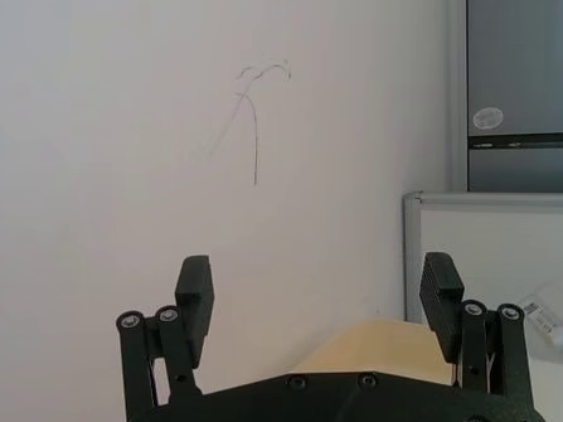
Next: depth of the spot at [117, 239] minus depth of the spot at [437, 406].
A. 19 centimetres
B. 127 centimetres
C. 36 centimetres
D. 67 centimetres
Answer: C
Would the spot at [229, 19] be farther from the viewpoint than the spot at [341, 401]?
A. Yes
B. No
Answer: A
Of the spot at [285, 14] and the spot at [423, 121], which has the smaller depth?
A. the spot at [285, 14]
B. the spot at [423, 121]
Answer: A
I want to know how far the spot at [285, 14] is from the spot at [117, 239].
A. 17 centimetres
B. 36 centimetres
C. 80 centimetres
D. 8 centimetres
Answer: B
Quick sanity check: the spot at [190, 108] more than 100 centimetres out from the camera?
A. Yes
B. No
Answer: B
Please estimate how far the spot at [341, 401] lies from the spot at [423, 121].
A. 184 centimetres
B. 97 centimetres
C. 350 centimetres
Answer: B
